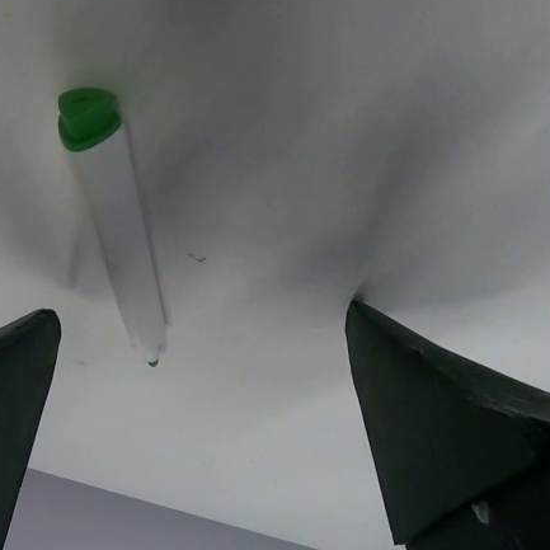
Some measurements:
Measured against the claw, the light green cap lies left.
